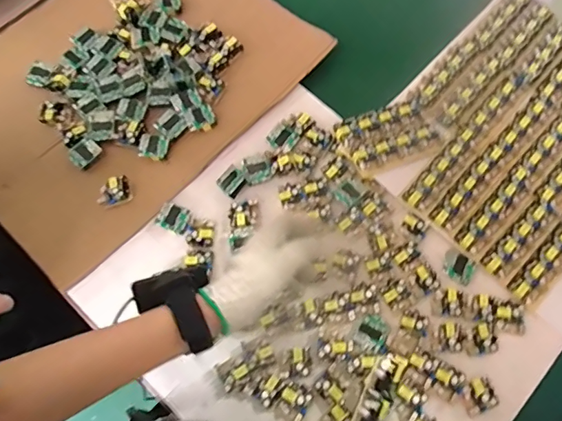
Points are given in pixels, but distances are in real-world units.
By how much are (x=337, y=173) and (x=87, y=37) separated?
1.439ft

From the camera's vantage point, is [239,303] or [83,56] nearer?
[239,303]

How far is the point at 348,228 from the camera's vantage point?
58.6cm

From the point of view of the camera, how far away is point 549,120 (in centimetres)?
61.5

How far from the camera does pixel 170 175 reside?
65.2cm

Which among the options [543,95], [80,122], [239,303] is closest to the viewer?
[239,303]

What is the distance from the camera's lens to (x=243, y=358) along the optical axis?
0.55 meters

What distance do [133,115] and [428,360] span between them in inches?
20.22

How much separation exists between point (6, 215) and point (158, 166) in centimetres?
20.4

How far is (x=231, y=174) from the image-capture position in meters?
0.63

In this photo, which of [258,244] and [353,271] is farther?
[353,271]

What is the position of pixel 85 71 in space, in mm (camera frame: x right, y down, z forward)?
(-281, -201, 711)

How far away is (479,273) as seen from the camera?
542mm

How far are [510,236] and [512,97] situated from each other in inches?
8.74

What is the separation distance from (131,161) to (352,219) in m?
0.31

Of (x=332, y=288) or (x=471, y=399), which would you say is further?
(x=332, y=288)

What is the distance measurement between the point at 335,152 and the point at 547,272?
31.6cm

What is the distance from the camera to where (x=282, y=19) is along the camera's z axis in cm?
72.1

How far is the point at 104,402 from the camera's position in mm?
577

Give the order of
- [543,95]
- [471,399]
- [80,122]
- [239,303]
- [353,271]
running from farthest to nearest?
[80,122]
[543,95]
[353,271]
[471,399]
[239,303]

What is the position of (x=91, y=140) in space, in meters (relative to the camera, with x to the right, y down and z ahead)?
(-0.257, -0.096, 0.669)

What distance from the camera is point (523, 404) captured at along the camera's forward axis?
0.49 m

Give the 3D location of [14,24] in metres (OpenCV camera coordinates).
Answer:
(-0.398, -0.282, 0.756)
